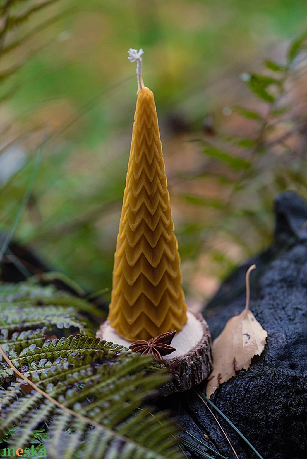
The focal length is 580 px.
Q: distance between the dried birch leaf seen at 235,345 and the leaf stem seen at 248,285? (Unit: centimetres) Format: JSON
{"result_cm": 4.0}
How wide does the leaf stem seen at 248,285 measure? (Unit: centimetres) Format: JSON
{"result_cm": 0.2}
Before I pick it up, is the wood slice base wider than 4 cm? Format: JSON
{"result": true}
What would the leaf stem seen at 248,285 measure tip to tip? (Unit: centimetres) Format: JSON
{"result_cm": 2.8}
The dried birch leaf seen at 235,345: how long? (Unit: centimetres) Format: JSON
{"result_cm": 8.3}
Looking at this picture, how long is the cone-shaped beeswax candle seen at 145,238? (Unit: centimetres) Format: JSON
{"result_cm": 16.0}
